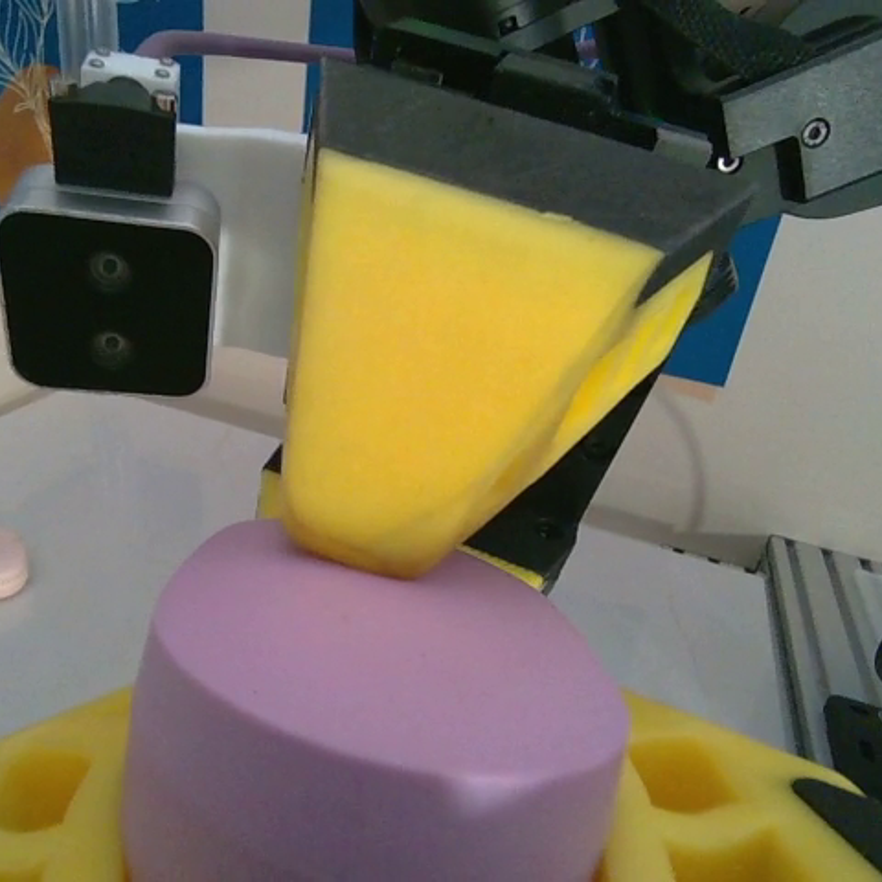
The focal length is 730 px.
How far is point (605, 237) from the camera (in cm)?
6.5
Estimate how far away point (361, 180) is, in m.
0.068
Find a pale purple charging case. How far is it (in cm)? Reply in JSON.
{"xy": [342, 724], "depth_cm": 4.6}
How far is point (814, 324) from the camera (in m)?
0.572
